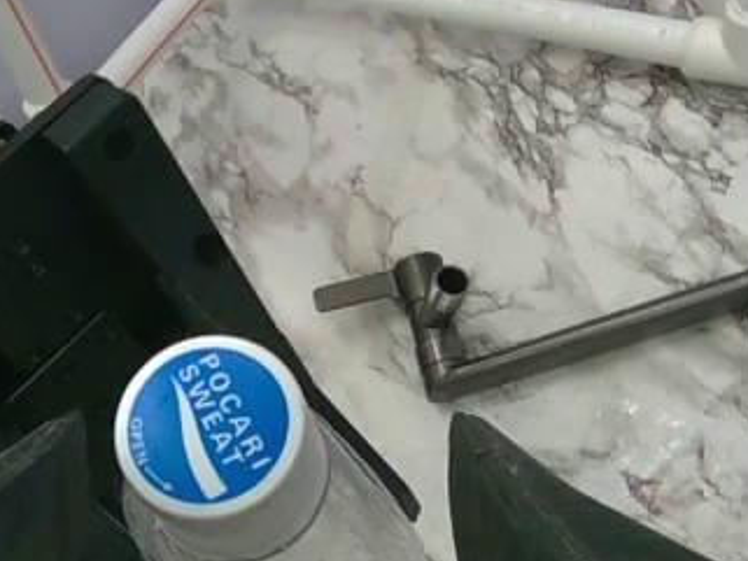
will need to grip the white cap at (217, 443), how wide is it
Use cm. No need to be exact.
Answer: Around 3 cm.
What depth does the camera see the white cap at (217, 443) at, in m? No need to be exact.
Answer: Around 0.14 m.
